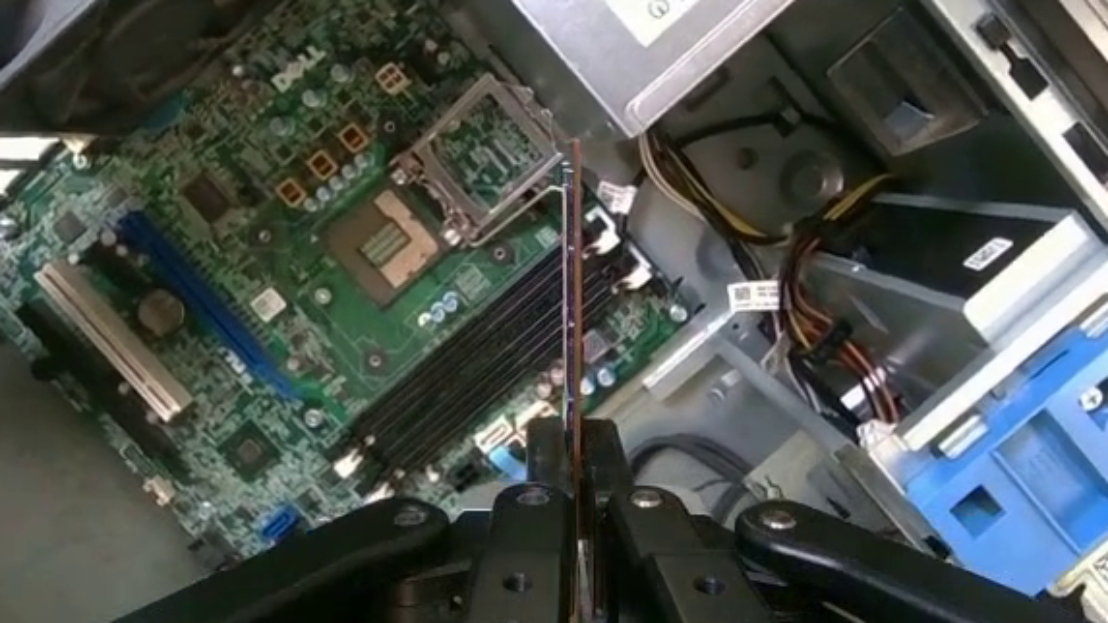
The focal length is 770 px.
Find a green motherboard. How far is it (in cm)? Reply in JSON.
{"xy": [254, 238], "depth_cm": 34.4}
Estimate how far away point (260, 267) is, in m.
0.344
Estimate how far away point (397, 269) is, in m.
0.342
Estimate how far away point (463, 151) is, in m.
0.341
